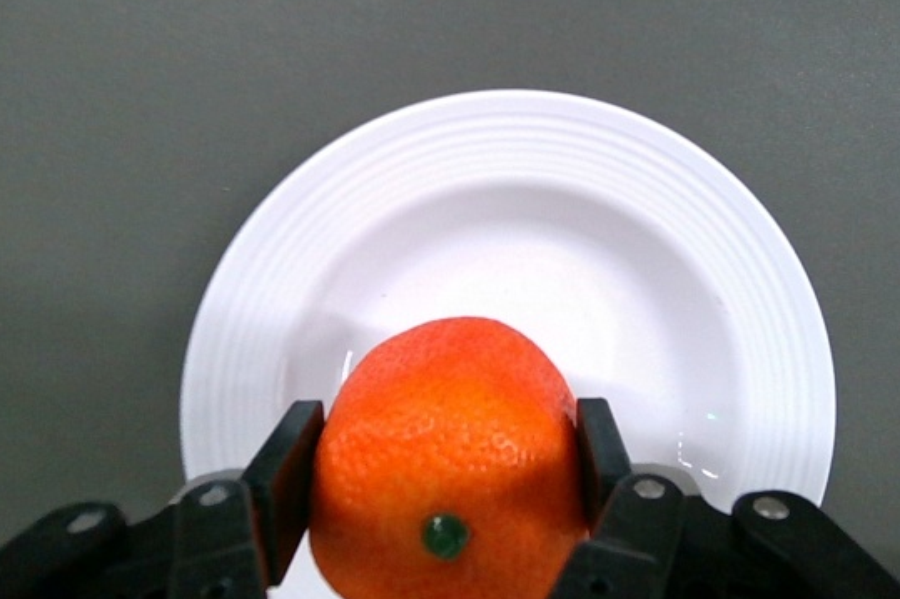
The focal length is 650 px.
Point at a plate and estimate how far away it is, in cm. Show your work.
Position in the image: (556, 214)
Endpoints: (213, 275), (818, 311)
Apparent size = √((818 - 213)² + (311 - 275)²) = 606 px
Real size ≈ 20.6 cm
Distance = focal length · real size / apparent size = 650 · 20.6 / 606 = 22.1 cm
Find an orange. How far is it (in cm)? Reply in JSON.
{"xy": [444, 496], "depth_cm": 13.4}
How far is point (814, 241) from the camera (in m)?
0.25
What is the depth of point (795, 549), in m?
0.10
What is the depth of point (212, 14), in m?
0.24
